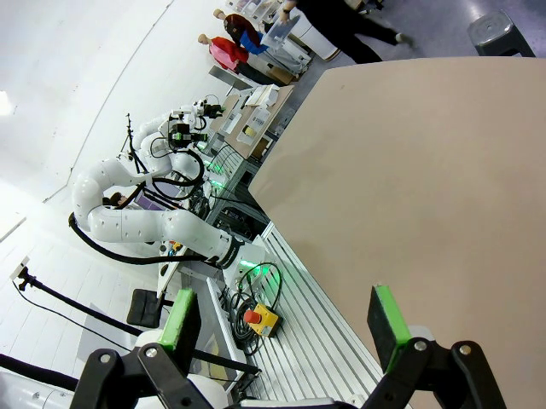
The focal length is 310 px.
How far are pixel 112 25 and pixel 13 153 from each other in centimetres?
277.4

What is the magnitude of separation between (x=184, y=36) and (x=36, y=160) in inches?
131.36

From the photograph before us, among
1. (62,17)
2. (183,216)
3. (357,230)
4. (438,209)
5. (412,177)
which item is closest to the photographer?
(438,209)

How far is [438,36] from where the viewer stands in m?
2.088

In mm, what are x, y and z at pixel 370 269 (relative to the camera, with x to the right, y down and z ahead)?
(171, 106, 525)

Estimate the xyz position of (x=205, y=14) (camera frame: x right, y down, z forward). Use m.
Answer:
(-1.160, -3.290, 4.380)

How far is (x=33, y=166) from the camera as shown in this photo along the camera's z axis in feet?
13.757

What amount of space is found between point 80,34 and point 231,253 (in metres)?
4.950

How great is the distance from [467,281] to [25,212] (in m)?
4.525

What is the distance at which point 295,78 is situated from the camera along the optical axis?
4876 mm

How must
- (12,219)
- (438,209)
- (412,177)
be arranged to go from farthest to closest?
(12,219), (412,177), (438,209)

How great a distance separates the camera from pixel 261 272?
1.091 m

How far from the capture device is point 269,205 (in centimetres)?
100.3

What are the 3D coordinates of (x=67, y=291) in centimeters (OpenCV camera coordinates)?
(-218.9, 87.1, 268.8)

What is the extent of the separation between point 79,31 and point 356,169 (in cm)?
525.0

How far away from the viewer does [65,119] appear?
164.27 inches

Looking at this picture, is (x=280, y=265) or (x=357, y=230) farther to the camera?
(x=280, y=265)

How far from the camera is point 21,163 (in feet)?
13.223

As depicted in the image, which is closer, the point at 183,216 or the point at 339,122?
the point at 339,122

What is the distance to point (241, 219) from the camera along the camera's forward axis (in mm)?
2455

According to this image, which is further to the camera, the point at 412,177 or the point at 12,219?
the point at 12,219

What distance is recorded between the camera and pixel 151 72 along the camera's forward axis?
448.8 centimetres

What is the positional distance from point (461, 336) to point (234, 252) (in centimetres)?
85.5
